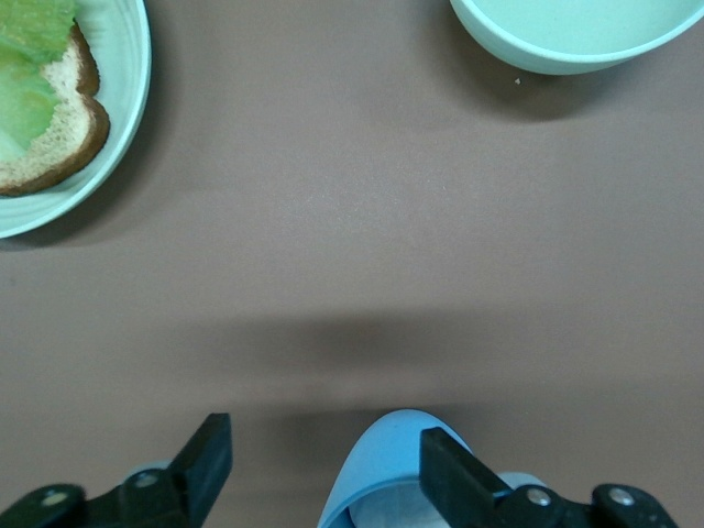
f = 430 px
Should you shift left or right to be lined up with the mint-green bowl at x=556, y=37? Answer: right
would 18 centimetres of forward travel leave the gripper short of the mint-green bowl Answer: nope
